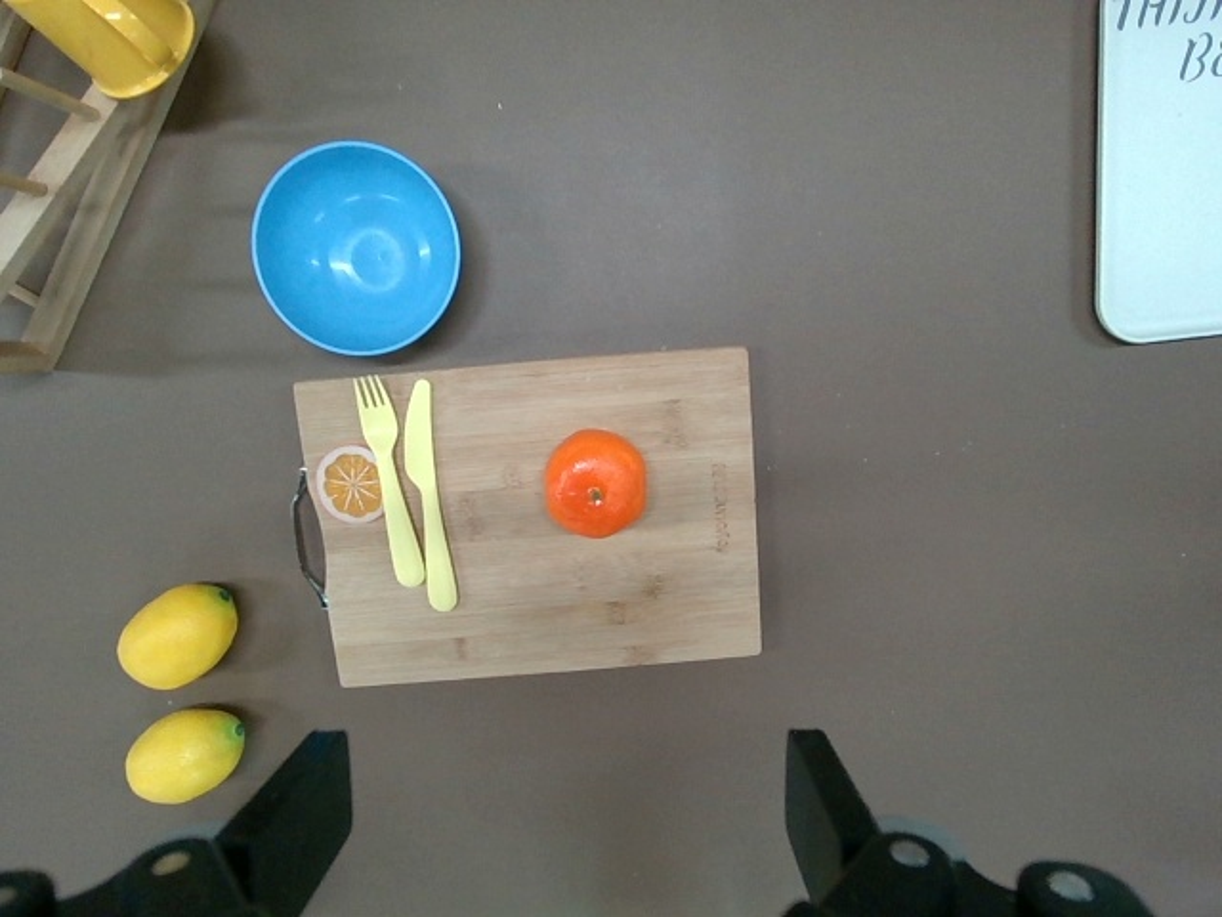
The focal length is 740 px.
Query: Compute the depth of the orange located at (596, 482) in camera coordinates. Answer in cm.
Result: 48.8 cm.
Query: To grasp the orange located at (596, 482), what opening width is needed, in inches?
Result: 2.7 in.
